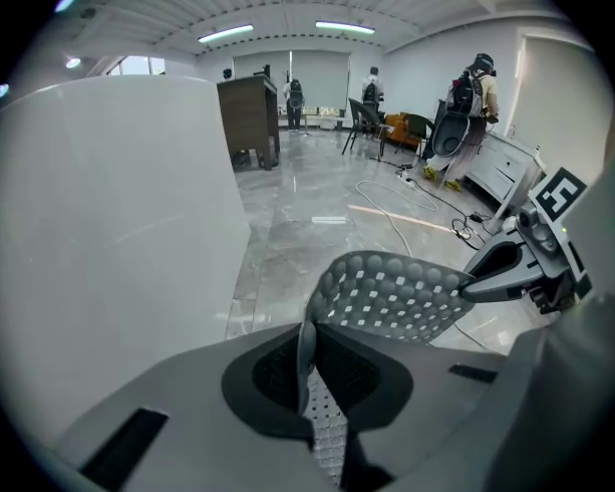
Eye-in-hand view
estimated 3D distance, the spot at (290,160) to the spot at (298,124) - 2.801 metres
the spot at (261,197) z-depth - 0.879 metres
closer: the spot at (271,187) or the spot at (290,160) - The spot at (271,187)
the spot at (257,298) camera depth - 0.454 metres
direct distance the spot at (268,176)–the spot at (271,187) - 0.210 metres
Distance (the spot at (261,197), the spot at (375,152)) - 1.910 metres
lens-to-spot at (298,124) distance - 3.178 metres
